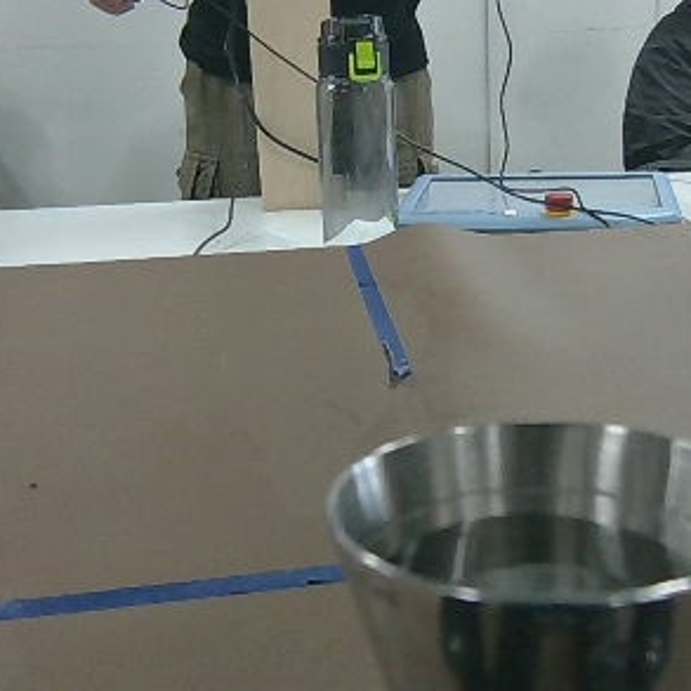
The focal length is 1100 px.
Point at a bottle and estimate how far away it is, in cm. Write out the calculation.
Pixel: (357, 154)
Edge pixels: (351, 18), (359, 220)
Size in pixels = √((359 - 351)² + (220 - 18)²) = 202 px
Actual size ≈ 17.3 cm
Depth = focal length × actual size / size in pixels = 1100 × 17.3 / 202 = 94.2 cm
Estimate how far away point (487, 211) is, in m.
1.153
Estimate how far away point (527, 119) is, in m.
2.692
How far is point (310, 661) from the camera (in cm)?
29.3
